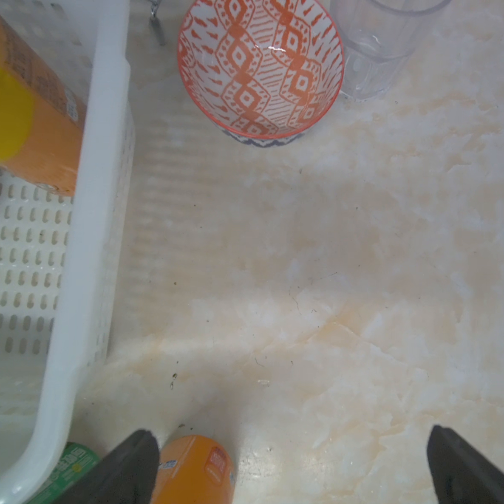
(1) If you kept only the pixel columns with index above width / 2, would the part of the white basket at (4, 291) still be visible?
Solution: no
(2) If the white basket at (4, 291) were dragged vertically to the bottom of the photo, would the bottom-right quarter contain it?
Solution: no
